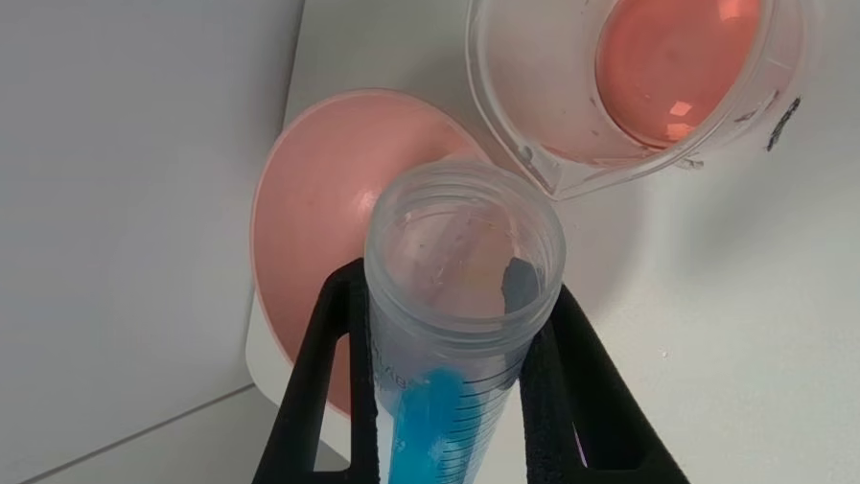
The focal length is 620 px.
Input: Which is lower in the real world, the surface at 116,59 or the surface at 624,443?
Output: the surface at 116,59
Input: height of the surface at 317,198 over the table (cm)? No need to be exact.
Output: 5 cm
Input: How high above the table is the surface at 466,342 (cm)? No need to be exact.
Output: 20 cm
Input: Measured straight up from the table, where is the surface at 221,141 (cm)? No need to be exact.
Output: 5 cm
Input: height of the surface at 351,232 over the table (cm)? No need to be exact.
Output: 3 cm
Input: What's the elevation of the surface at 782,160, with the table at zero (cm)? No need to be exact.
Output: 0 cm
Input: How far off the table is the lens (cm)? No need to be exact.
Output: 28 cm
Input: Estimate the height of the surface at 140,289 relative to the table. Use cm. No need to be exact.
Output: 9 cm
